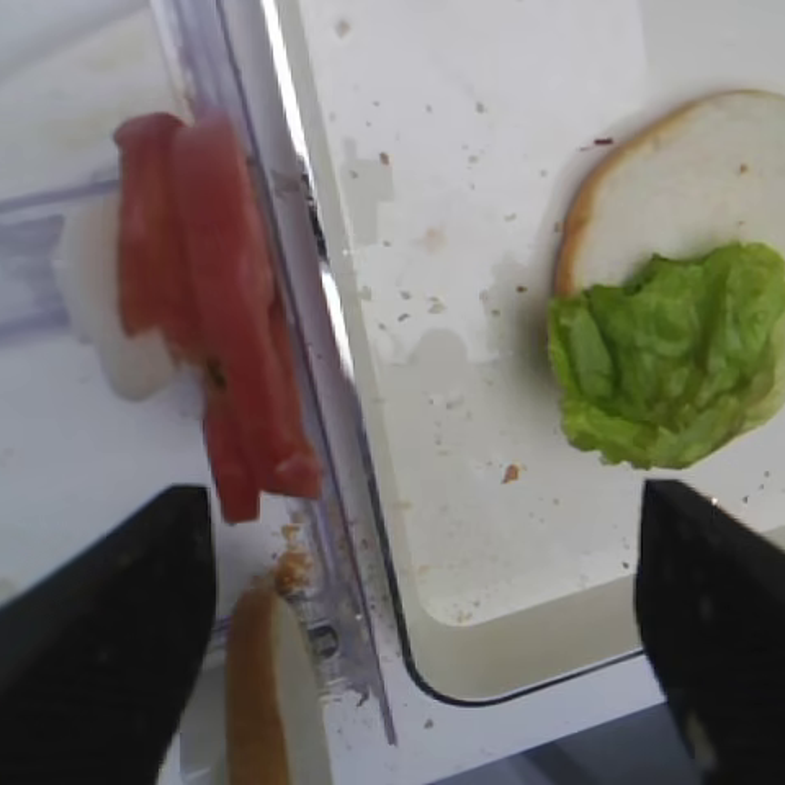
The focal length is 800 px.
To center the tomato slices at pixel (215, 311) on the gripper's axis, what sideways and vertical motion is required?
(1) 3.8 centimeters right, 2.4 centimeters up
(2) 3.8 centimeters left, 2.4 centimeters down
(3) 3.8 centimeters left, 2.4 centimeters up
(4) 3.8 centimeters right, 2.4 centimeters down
(3) 3.8 centimeters left, 2.4 centimeters up
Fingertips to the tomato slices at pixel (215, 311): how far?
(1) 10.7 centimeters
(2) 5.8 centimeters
(2) 5.8 centimeters
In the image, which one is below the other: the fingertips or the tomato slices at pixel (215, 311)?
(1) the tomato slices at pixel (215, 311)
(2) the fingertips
(2) the fingertips
